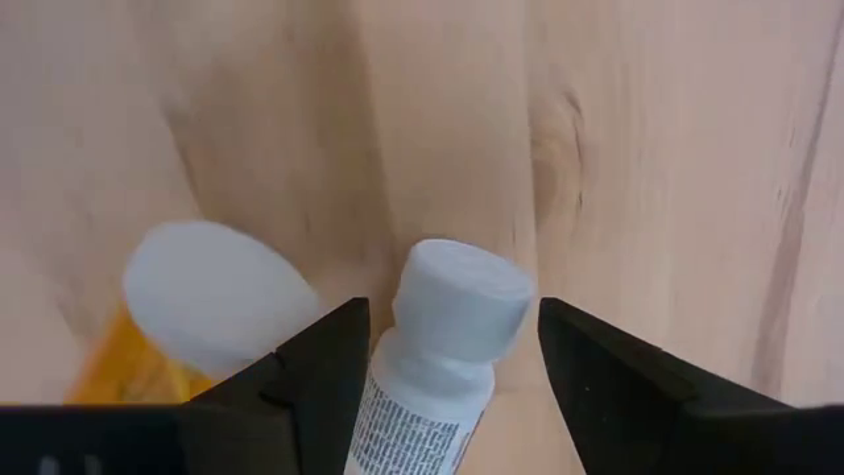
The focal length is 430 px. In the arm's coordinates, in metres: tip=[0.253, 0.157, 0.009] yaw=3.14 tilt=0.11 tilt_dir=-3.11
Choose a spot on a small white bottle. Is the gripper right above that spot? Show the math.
Small white bottle: at (442, 335)
Where the gripper would land: (459, 311)
Error right in the picture: about -0.006 m
Error up in the picture: about -0.001 m
Picture right, in the arm's axes = (cos(yaw), sin(yaw)) = (cos(3.14), sin(3.14)) = (-1.000, 0.002)
Picture up, in the arm's axes = (-sin(yaw), cos(yaw)) = (-0.002, -1.000)
Move = error right * picture right + error up * picture up = -0.006 * (-1.000, 0.002) + (-0.001) * (-0.002, -1.000) = (0.006, 0.001) m
New position = tip + move = (0.253, 0.157) + (0.006, 0.001) = (0.259, 0.158) m
Distance to move = sqrt(0.006^2 + 0.001^2) = 0.006 m
Lined up (within 0.02 m)? 0.006 < 0.02, so yes
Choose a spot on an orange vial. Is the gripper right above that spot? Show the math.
Orange vial: at (198, 317)
Where the gripper would land: (459, 311)
Error right in the picture: about -0.059 m
Error up in the picture: about 0.008 m
Picture right, in the arm's axes = (cos(yaw), sin(yaw)) = (cos(3.14), sin(3.14)) = (-1.000, 0.002)
Picture up, in the arm's axes = (-sin(yaw), cos(yaw)) = (-0.002, -1.000)
Move = error right * picture right + error up * picture up = -0.059 * (-1.000, 0.002) + 0.008 * (-0.002, -1.000) = (0.059, -0.008) m
New position = tip + move = (0.253, 0.157) + (0.059, -0.008) = (0.312, 0.149) m
Distance to move = sqrt(0.059^2 + (-0.008)^2) = 0.060 m
Lined up (within 0.02 m)? 0.060 >= 0.02, so no
